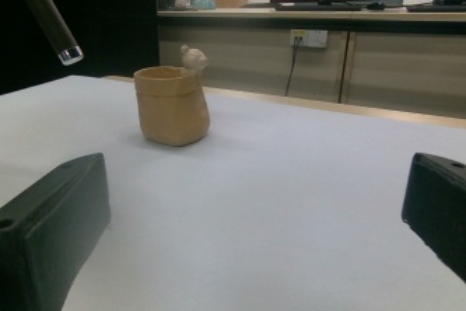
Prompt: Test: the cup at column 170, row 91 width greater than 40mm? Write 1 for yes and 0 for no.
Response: 1

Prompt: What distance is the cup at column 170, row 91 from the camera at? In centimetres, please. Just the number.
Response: 32.2

